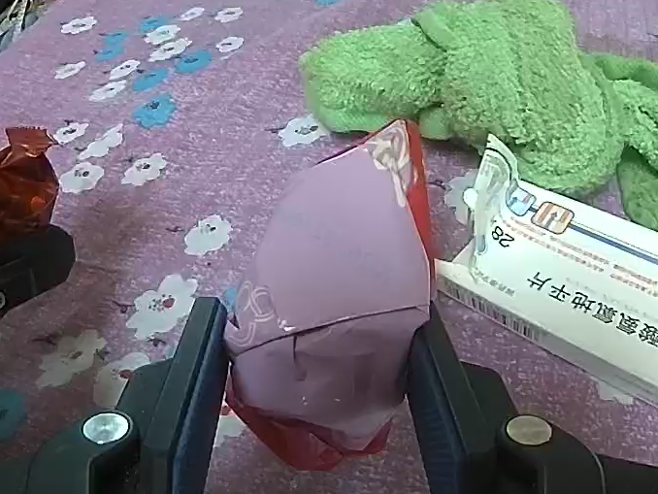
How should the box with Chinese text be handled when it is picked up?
Grip it gently to avoid crushing it.

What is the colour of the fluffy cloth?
The fluffy cloth is bright green.

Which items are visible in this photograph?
The photograph shows a wrapped item held between two black gripper fingers, a fuzzy cloth, a medicine box with Chinese text, part of another shiny wrapper, and a floral fabric surface.

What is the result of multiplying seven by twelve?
Seven multiplied by twelve equals eighty-four.

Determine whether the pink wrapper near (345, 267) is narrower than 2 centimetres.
no

